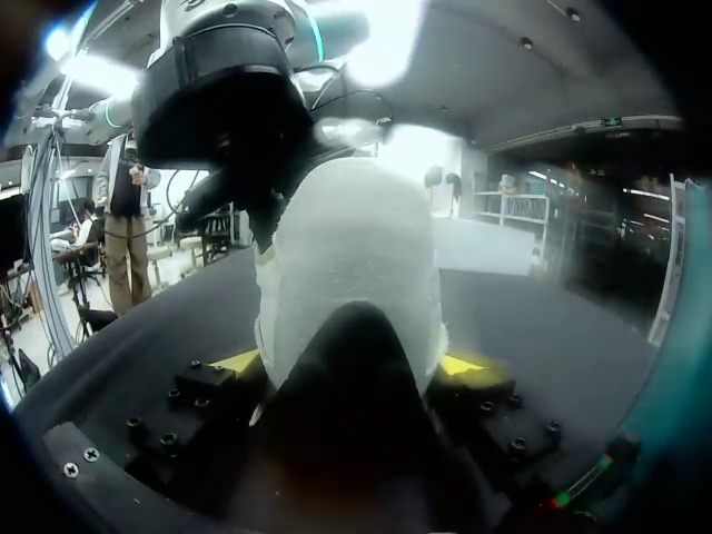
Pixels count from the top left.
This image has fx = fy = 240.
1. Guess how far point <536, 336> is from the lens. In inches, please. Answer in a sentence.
The z-distance from the camera to point <536, 336> is 7.1 in.
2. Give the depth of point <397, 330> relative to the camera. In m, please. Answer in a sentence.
From the lens, point <397, 330> is about 0.078 m away.
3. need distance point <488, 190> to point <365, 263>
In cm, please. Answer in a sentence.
The straight-line distance between point <488, 190> and point <365, 263> is 528.8 cm.
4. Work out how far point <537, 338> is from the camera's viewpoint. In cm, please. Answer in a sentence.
The depth of point <537, 338> is 17.5 cm.
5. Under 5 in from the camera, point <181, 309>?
no
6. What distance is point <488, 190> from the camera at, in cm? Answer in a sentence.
Point <488, 190> is at a depth of 411.9 cm.
